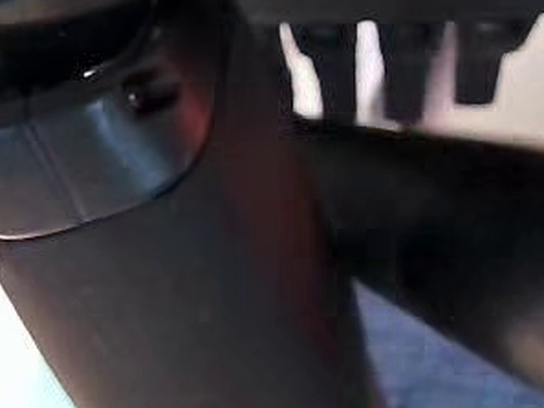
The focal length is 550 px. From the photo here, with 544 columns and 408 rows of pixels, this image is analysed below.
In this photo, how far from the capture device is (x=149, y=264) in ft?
0.22

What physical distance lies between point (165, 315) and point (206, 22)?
0.115 feet

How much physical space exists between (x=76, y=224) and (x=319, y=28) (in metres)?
0.06

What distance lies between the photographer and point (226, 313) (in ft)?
0.23

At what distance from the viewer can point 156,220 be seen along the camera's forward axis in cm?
6.3

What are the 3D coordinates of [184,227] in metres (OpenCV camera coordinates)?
(-0.010, 0.003, 0.064)

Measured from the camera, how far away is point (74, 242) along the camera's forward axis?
0.07m

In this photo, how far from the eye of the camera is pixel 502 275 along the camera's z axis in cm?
7.0

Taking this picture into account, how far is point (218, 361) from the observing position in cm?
7.4

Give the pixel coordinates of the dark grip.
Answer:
(539,282)

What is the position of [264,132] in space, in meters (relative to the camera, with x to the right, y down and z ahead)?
(-0.001, -0.009, 0.069)

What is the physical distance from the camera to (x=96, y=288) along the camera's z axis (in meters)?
0.07

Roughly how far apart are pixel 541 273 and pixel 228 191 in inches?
1.58

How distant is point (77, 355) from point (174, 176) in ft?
0.10

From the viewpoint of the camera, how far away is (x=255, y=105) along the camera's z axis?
68 mm
